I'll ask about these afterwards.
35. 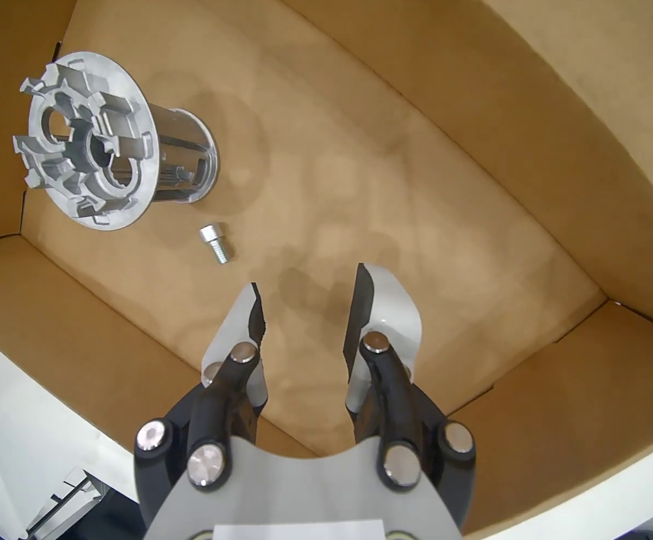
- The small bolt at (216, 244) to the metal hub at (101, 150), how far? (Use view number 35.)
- 63 millimetres
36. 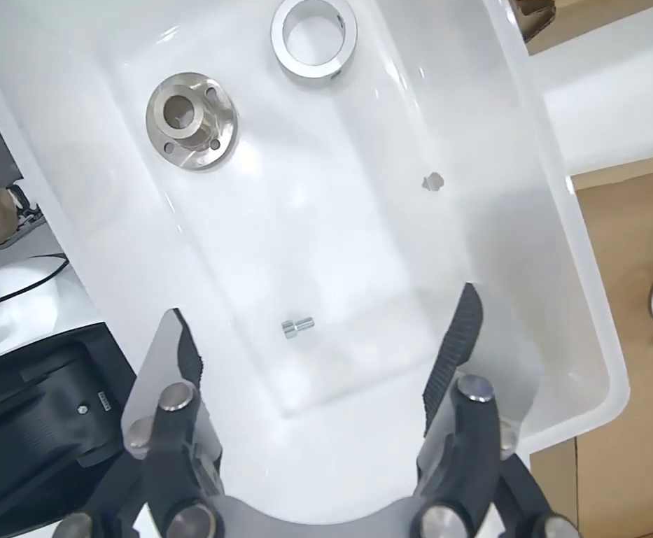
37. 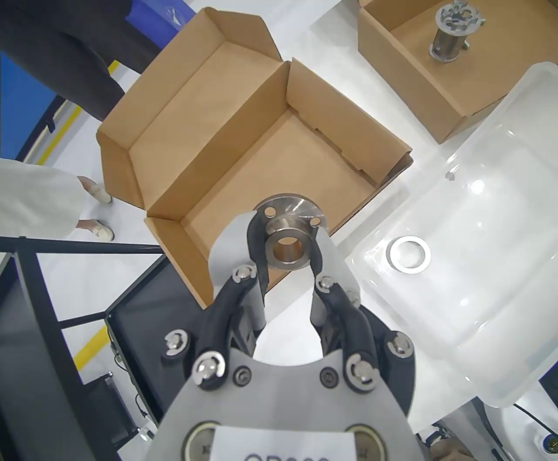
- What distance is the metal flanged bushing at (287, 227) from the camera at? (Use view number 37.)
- 129 millimetres
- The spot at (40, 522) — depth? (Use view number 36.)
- 508 millimetres
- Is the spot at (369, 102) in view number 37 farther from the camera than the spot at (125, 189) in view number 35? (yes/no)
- yes
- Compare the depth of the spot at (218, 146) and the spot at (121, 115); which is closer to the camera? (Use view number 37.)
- the spot at (218, 146)
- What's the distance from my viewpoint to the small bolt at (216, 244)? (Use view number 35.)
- 137 millimetres
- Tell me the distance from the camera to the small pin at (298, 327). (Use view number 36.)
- 243 millimetres
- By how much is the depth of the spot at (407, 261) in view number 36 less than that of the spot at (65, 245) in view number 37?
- 135 millimetres
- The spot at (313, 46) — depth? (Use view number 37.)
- 343 millimetres
